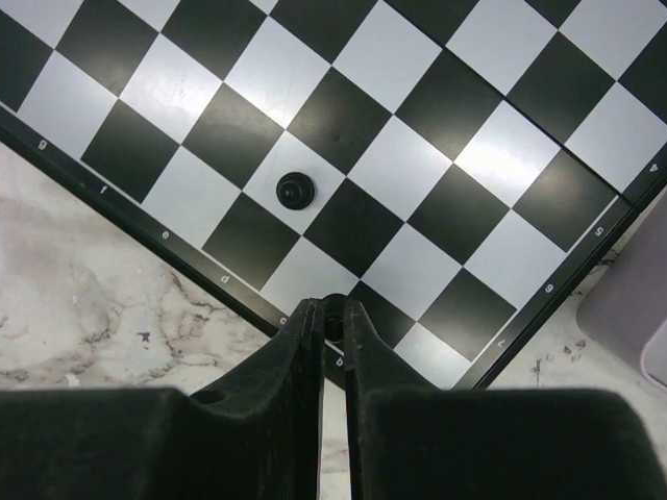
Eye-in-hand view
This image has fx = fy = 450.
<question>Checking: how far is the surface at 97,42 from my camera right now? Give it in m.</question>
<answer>0.186 m.</answer>
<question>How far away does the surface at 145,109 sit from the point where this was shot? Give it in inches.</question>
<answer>7.5 in.</answer>
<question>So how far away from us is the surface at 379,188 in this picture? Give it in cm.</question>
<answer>18.9 cm.</answer>
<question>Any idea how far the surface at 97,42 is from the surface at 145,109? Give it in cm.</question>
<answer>3.2 cm.</answer>
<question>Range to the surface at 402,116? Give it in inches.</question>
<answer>7.2 in.</answer>
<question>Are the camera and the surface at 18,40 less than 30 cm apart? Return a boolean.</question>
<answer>True</answer>
